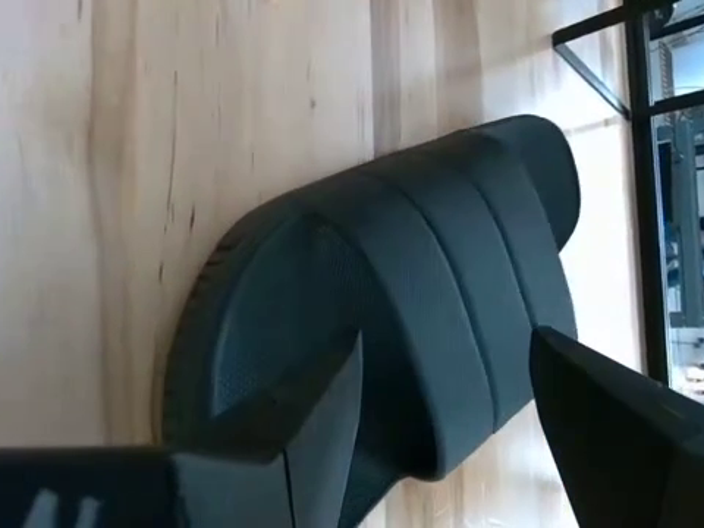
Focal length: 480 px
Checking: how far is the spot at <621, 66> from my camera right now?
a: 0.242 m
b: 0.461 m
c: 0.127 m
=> b: 0.461 m
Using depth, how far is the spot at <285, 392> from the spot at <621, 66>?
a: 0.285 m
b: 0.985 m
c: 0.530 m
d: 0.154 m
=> c: 0.530 m
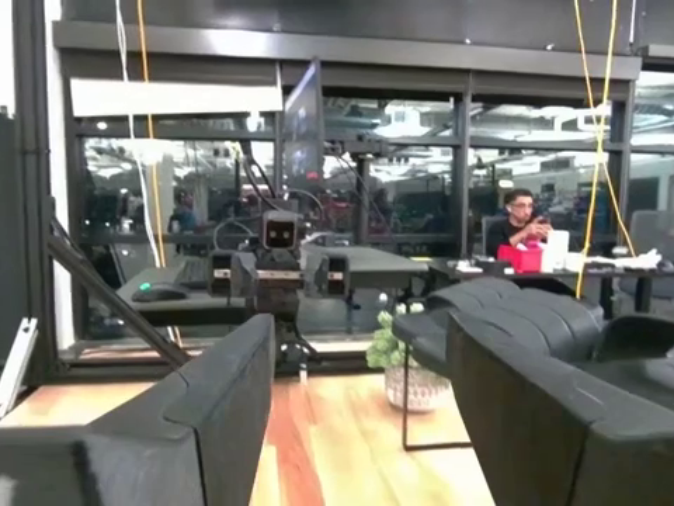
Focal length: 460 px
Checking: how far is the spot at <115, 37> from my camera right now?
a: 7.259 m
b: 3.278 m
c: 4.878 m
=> b: 3.278 m
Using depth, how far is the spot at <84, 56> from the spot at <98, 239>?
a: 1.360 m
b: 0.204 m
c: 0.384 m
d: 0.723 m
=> a: 1.360 m
